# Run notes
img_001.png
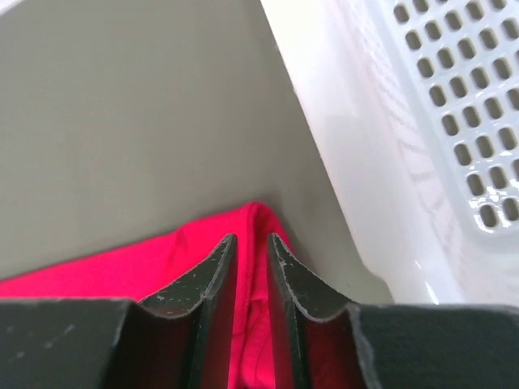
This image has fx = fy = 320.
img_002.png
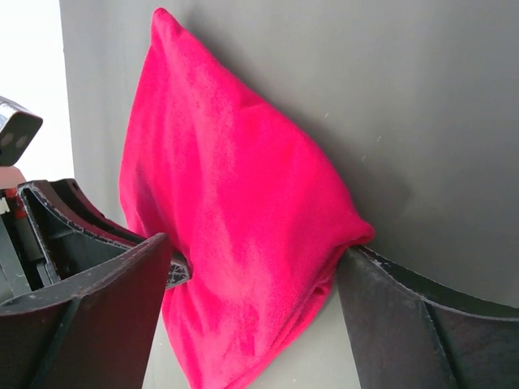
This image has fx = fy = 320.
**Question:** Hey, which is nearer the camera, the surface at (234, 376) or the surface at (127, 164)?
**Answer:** The surface at (234, 376)

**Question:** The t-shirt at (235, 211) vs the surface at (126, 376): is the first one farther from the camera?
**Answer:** Yep

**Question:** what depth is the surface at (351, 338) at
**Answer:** ~125 mm

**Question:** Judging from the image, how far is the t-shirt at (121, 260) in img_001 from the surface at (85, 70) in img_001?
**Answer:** ~147 mm

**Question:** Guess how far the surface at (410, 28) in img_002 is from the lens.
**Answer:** ~119 mm

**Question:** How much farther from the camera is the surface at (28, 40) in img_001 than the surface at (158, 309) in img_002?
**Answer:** 131 mm

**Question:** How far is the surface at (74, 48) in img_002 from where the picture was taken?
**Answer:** ~548 mm

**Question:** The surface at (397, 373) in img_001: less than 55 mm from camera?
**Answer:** Yep

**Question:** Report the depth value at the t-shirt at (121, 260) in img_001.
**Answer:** ~223 mm

